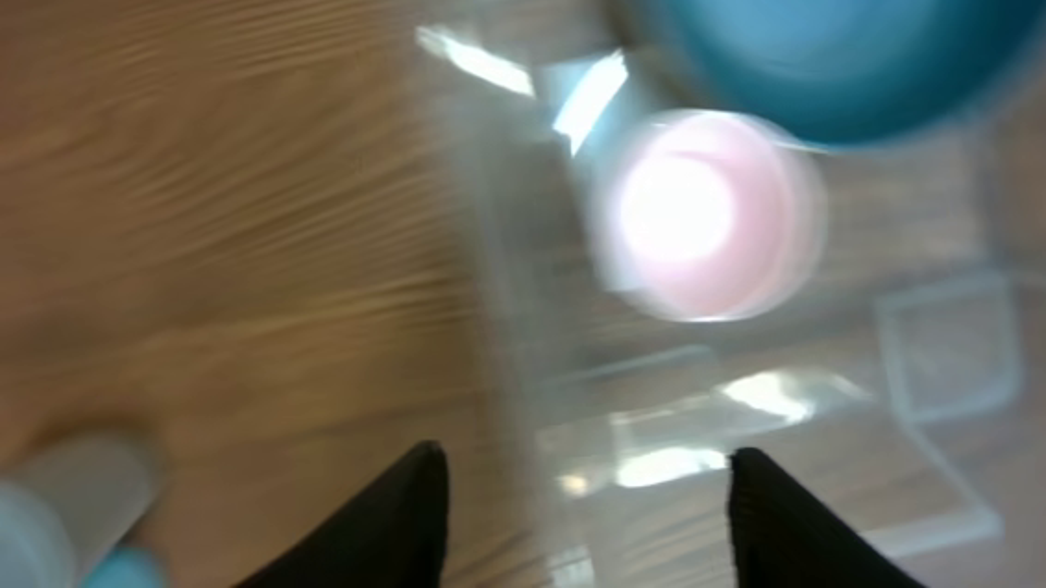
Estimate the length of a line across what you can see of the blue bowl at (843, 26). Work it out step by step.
Actual span ≈ 16.9 cm
Edges: (645, 35), (1035, 35)
Span in the image = 1035 - 645 = 390 px
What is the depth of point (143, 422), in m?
0.342
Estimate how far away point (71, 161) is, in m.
0.317
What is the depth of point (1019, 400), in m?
0.353
